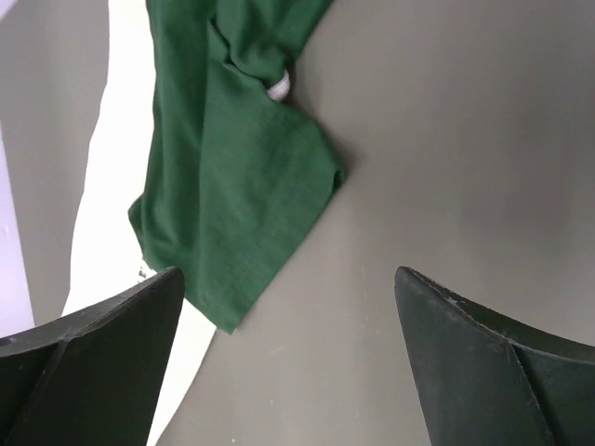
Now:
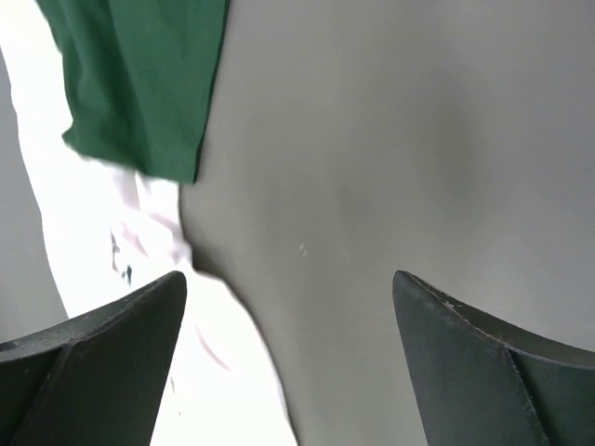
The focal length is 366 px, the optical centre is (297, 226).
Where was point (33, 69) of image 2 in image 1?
[136, 158]
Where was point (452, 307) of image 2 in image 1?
on the gripper
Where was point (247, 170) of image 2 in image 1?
[349, 379]
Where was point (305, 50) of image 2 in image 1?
hidden
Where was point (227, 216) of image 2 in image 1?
[317, 407]
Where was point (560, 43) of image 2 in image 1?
out of view
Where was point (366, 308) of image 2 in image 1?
out of view
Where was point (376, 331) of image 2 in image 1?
out of view
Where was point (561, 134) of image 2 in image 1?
out of view
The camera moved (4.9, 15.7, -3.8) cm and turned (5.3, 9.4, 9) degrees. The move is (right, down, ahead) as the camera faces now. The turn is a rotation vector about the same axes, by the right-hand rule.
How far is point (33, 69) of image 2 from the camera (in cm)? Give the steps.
Match in image 1: (136, 158)
Lens distortion: small
Without the rotation = (136, 158) rotated by (-5.3, -9.4, -9) degrees = (53, 221)
Disparity in y = 221 - 69 = 152 px
Pixels from centre = 221 - 226 = -5 px
Depth = (focal length · move down - pixels from centre · move ahead) / disparity = (366 · 15.7 - (-5) · (-3.8)) / 152 = (5746.2 - 19) / 152 = 5727.2 / 152 = 37.7 cm
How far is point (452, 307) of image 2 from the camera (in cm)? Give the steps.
Match in image 1: it moves with the camera, so can't triangulate
Estimated depth ≈ 10.4 cm
